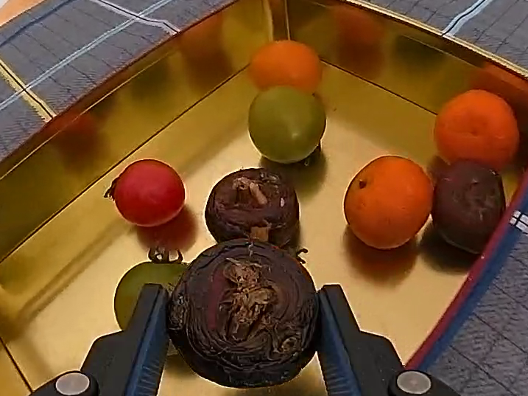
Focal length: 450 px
Would someone who claims the tin tray at (48,251) lies right of the image centre be mistaken?
yes

If the tin tray at (48,251) is the target, which direction of camera turn would correct the aim, left or right?
left

